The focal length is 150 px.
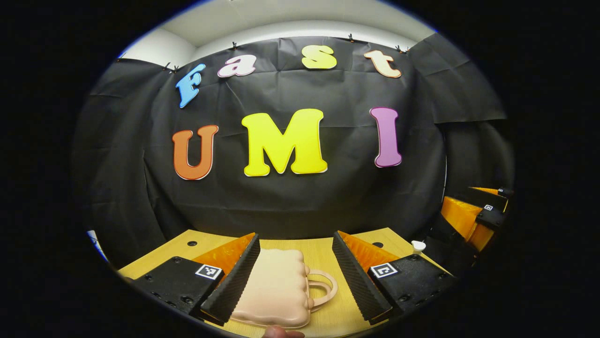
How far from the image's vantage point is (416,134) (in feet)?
1.98

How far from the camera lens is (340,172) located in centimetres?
60.4

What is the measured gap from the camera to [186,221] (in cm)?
58.7

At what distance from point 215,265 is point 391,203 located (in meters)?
0.77

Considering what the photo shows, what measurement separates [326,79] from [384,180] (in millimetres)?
616

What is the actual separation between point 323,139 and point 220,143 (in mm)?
449

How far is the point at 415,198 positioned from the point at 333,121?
0.65 meters

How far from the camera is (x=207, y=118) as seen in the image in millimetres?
568

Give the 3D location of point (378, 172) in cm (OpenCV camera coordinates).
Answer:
(36.0, 1.3, 61.6)

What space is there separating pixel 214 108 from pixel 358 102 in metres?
0.69

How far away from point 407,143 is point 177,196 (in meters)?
1.24

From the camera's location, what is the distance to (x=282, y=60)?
1.848 feet

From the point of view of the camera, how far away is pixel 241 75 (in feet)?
1.84

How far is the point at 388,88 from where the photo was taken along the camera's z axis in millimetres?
584

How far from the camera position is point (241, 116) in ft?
1.89

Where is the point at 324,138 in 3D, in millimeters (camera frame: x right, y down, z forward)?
(103, -151, 593)

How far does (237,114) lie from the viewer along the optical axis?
575 mm

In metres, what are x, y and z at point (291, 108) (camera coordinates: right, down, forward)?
(-0.035, -0.300, 0.581)
